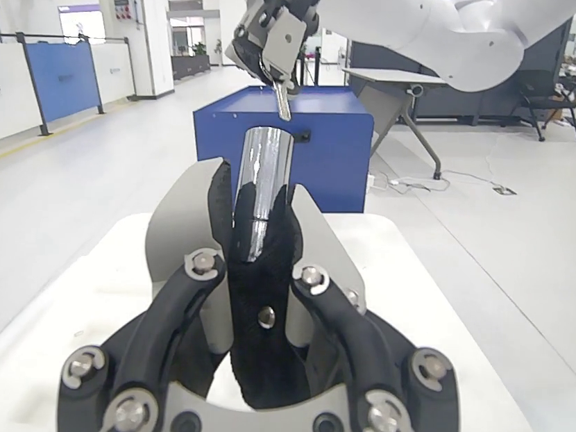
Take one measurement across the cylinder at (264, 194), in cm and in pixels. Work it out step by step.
Real size ≈ 1.9 cm
Endpoints: (237, 192), (288, 197)
Size in the image = sqrt((288 - 237)^2 + (197 - 192)^2) = 51 px
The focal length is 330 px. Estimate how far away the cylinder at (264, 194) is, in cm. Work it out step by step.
Distance = focal length * real size / size in the image = 330 * 1.9 / 51 = 12.3 cm
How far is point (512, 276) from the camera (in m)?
1.51
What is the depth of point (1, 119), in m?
3.51
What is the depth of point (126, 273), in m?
0.50
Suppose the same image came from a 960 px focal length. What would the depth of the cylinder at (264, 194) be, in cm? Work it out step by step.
Distance = focal length * real size / size in the image = 960 * 1.9 / 51 = 35.8 cm
